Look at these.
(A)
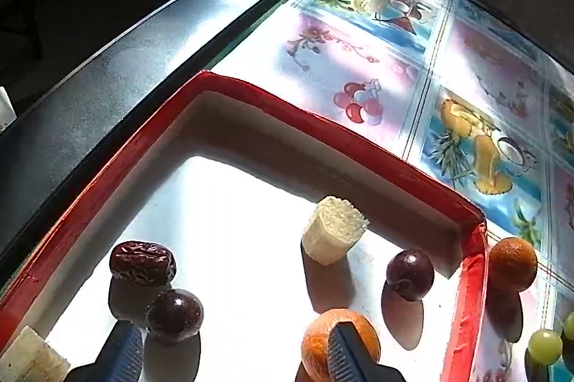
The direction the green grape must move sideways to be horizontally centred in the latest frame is left.
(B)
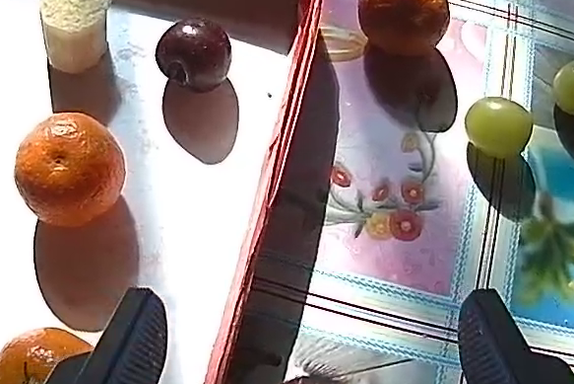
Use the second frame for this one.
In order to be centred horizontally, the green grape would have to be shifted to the left.
